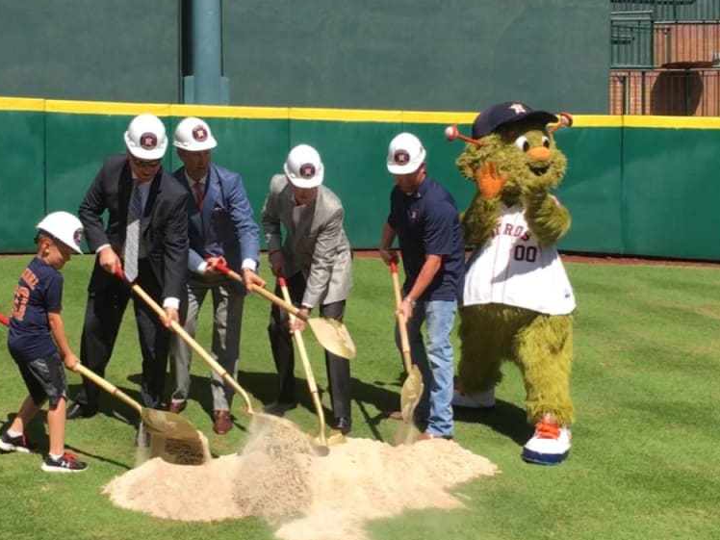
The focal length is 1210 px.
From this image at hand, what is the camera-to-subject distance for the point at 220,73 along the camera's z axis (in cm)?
1906

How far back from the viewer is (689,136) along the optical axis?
17.0 metres

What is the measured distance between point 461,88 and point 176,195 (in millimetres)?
14020

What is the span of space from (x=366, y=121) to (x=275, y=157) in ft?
4.70

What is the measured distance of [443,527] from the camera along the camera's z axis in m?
6.45

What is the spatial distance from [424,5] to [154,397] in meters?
14.3

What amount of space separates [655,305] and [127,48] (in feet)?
30.8

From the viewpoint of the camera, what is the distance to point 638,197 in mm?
17280

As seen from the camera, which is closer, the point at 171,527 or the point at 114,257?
the point at 171,527

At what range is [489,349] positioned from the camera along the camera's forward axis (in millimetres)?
8499

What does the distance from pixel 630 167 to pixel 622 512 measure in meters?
11.1

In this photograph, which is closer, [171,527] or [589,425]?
[171,527]

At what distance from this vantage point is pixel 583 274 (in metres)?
15.7

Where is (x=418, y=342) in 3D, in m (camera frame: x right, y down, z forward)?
(0.40, 0.50, 8.30)

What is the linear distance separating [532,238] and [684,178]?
380 inches

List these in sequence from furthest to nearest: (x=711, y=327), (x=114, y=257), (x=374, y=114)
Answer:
(x=374, y=114) > (x=711, y=327) > (x=114, y=257)

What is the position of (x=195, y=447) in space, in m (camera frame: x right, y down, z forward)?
(-0.94, 1.02, 6.94)

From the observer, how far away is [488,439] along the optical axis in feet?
27.1

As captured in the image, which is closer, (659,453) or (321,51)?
(659,453)

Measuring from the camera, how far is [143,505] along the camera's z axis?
21.3 ft

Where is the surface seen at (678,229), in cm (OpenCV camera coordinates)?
(450, -57, 1716)

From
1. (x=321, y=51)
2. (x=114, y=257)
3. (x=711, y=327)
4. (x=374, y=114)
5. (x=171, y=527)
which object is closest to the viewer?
(x=171, y=527)

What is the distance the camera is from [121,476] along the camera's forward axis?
6864 mm
